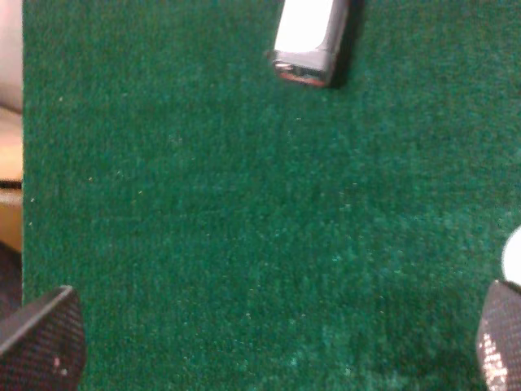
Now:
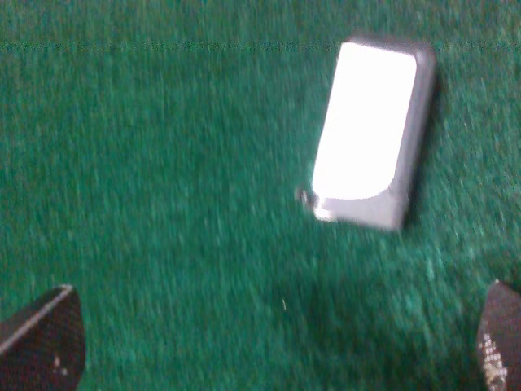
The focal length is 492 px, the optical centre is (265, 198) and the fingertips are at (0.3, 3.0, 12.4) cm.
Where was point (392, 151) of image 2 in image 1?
[325, 12]
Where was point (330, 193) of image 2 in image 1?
[285, 49]
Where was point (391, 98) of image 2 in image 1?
out of view
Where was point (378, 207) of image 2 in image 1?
[315, 58]
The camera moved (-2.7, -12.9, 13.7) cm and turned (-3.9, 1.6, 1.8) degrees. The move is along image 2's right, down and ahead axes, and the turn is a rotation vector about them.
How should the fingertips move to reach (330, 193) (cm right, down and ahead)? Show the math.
Match in image 1: (285, 49)
Lens distortion: small
Corrected for the turn = (285, 49) rotated by (3.9, -1.6, -1.8) degrees = (266, 11)
Shift in y = 11 - 193 = -182 px
Pixels from centre = 11 - 198 = -187 px
Depth = (focal length · move down - pixels from centre · move ahead) / shift = (492 · (-12.9) - (-187) · 13.7) / (-182) = (-6346.8 - (-2561.9)) / (-182) = -3784.9 / (-182) = 20.8 cm
Right of the camera = (x - centre x) · depth / focal length = (330 - 265) · 20.8 / 492 = 2.7 cm
Down from the camera = (y - centre y) · depth / focal length = (193 - 198) · 20.8 / 492 = -0.2 cm
From the fingertips = (right, down, depth) - fingertips = (2.7, -0.2, 20.8) - (0.3, 3.0, 12.4) = (2.4, -3.2, 8.4) cm
Between the fingers? no
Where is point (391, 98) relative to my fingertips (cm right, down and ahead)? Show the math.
Match in image 1: out of view, so can't triangulate
Depth by eye ≈ 20.8 cm
Right of the camera = (x - centre x) · depth / focal length = (391 - 265) · 20.8 / 492 = 5.3 cm
Down from the camera = (y - centre y) · depth / focal length = (98 - 198) · 20.8 / 492 = -4.2 cm
From the fingertips = (right, down, depth) - fingertips = (5.3, -4.2, 20.8) - (0.3, 3.0, 12.4) = (5.0, -7.2, 8.4) cm
Between the fingers? no
